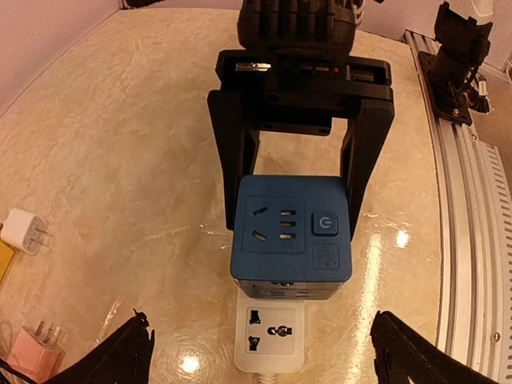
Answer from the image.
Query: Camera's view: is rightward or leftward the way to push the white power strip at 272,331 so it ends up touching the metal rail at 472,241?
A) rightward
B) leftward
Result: A) rightward
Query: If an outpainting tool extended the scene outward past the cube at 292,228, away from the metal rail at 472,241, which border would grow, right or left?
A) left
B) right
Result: A) left
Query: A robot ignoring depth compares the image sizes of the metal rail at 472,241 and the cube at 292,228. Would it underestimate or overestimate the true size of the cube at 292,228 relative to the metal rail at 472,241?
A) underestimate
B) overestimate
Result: B) overestimate
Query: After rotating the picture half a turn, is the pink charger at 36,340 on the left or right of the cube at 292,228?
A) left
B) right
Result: B) right
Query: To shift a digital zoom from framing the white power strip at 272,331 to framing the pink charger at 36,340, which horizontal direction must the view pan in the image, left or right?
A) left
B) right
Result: A) left
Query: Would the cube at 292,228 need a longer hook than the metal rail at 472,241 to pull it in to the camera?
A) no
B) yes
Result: A) no
